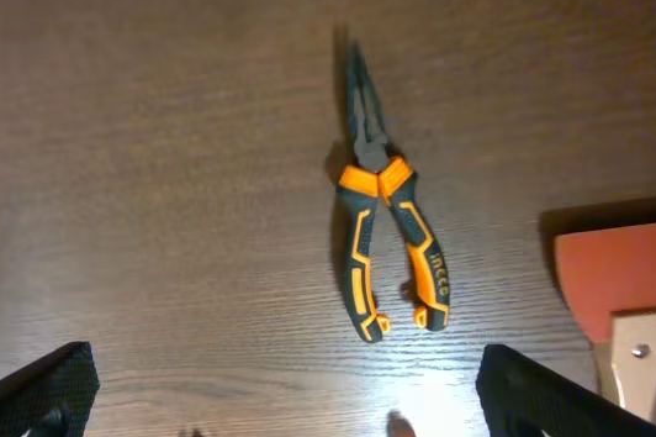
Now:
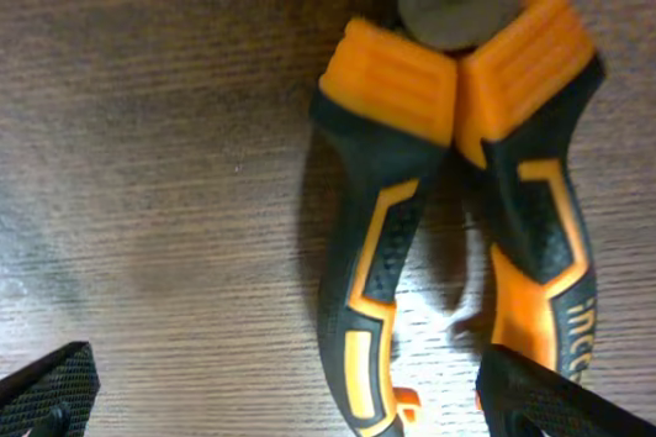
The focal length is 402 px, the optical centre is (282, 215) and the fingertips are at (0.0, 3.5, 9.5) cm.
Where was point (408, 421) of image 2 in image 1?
[383, 327]
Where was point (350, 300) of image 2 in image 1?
[352, 254]
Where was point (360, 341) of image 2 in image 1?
[357, 273]
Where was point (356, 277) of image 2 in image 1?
[354, 244]
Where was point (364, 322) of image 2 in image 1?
[358, 264]
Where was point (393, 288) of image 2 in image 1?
[368, 250]
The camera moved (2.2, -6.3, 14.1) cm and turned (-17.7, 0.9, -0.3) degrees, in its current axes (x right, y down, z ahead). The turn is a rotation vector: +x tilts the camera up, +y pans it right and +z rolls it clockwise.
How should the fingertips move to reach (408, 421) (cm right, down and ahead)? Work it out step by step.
In image 1: (383, 327)
Lens distortion: small
Without the rotation = (383, 327) rotated by (17.7, -0.9, 0.3) degrees = (373, 200)
Parallax in y = 200 - 421 = -221 px
Pixels from centre = 200 - 215 = -15 px
Depth = (focal length * move down - pixels from centre * move ahead) / parallax = (402 * (-6.3) - (-15) * 14.1) / (-221) = (-2532.6 - (-211.5)) / (-221) = -2321.1 / (-221) = 10.5 cm
Right of the camera = (x - centre x) * depth / focal length = (408 - 282) * 10.5 / 402 = 3.3 cm
Down from the camera = (y - centre y) * depth / focal length = (421 - 215) * 10.5 / 402 = 5.4 cm
From the fingertips = (right, down, depth) - fingertips = (3.3, 5.4, 10.5) - (0.0, 3.5, 9.5) = (3.3, 1.9, 1.0) cm
Between the fingers? no
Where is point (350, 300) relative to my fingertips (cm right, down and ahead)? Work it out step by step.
In image 1: (352, 254)
Lens distortion: small
Without the rotation = (352, 254) rotated by (17.7, -0.9, 0.3) degrees = (347, 129)
Parallax in y = 129 - 300 = -171 px
Pixels from centre = 129 - 215 = -86 px
Depth = (focal length * move down - pixels from centre * move ahead) / parallax = (402 * (-6.3) - (-86) * 14.1) / (-171) = (-2532.6 - (-1212.6)) / (-171) = -1320 / (-171) = 7.7 cm
Right of the camera = (x - centre x) * depth / focal length = (350 - 282) * 7.7 / 402 = 1.3 cm
Down from the camera = (y - centre y) * depth / focal length = (300 - 215) * 7.7 / 402 = 1.6 cm
From the fingertips = (right, down, depth) - fingertips = (1.3, 1.6, 7.7) - (0.0, 3.5, 9.5) = (1.3, -1.9, -1.8) cm
Between the fingers? no
